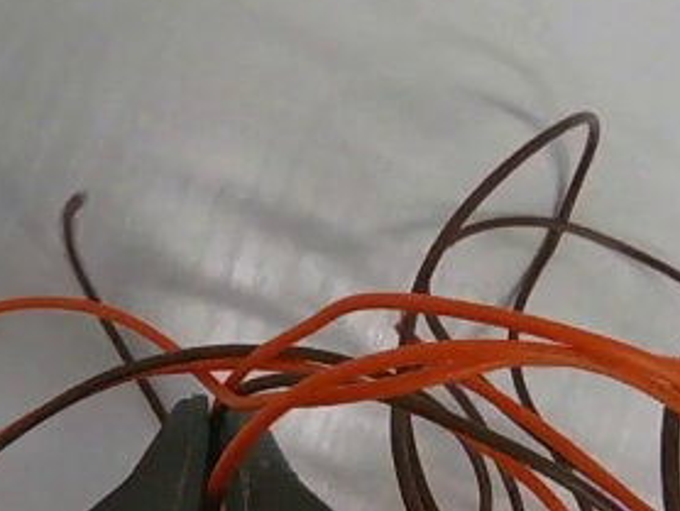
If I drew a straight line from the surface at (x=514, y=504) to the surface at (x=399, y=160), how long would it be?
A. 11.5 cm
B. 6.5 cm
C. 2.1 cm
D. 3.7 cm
B. 6.5 cm
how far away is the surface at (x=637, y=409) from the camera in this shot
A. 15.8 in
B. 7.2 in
B. 7.2 in
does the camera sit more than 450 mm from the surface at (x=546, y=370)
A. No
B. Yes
A. No
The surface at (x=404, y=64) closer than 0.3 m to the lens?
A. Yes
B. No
A. Yes
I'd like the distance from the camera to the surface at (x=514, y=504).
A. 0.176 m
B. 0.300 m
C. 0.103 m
A. 0.176 m
